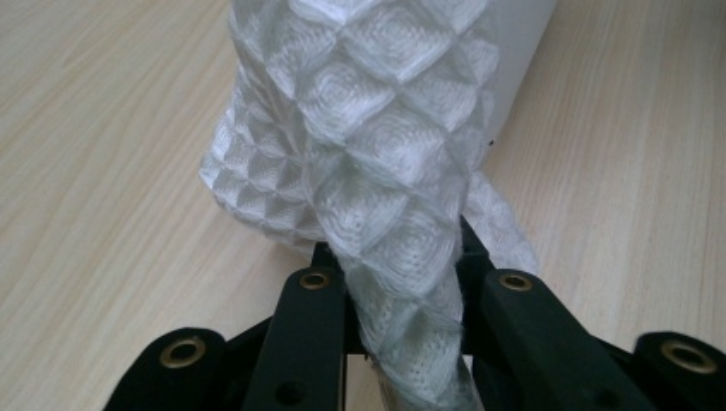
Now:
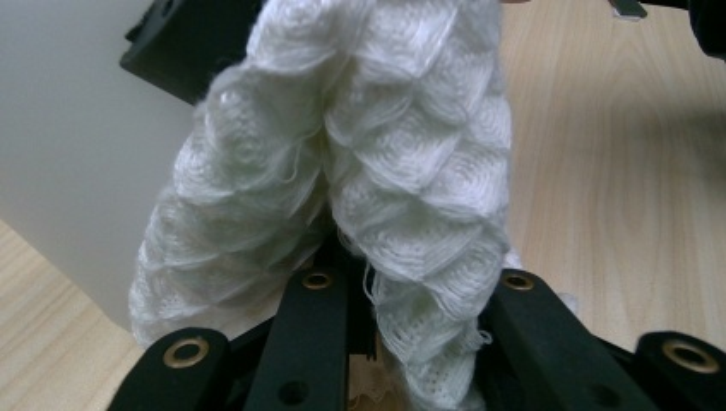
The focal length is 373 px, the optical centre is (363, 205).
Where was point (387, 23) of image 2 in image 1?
out of view
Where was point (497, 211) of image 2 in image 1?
moved
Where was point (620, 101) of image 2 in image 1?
out of view
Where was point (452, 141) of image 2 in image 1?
moved
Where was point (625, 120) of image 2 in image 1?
out of view
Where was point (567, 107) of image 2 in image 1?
out of view
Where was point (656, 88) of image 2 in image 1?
out of view
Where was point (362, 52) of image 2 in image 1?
out of view
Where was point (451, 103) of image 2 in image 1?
moved
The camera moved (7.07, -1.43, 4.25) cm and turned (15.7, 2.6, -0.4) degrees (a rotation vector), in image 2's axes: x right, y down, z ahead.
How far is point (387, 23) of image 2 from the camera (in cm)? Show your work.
Match in image 1: out of view, so can't triangulate
Estimated depth ≈ 5.4 cm
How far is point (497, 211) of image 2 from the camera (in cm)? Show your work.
Match in image 1: it moved, so can't triangulate
Estimated depth ≈ 6.2 cm
